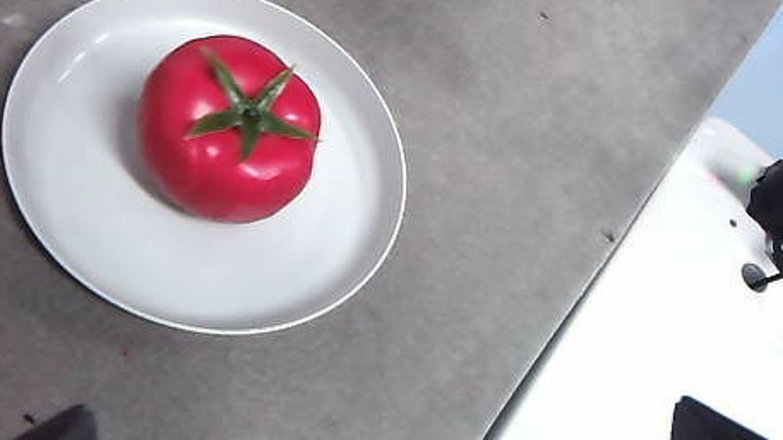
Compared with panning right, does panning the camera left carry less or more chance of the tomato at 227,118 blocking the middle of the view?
more
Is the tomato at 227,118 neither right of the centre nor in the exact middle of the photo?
yes
